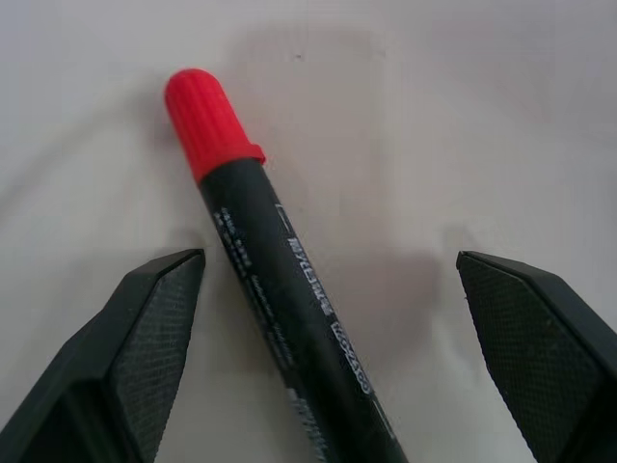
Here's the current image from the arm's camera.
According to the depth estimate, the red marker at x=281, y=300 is 3.3 inches from the camera.
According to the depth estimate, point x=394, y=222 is 4.3 inches from the camera.
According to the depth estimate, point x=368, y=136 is 4.6 inches from the camera.
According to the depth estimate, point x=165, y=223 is 4.1 inches from the camera.
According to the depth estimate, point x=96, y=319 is 2.5 inches from the camera.
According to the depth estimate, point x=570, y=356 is 2.4 inches from the camera.
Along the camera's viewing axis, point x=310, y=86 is 4.7 inches out.
